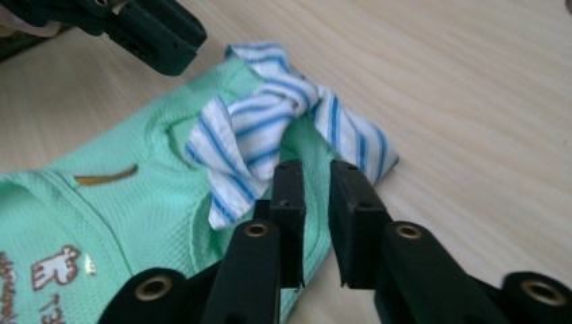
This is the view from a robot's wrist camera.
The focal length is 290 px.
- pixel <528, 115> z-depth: 6.8 in
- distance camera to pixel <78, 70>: 9.4 in
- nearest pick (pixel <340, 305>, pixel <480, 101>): pixel <340, 305>
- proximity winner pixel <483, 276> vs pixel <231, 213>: pixel <231, 213>
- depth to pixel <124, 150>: 7.1 in
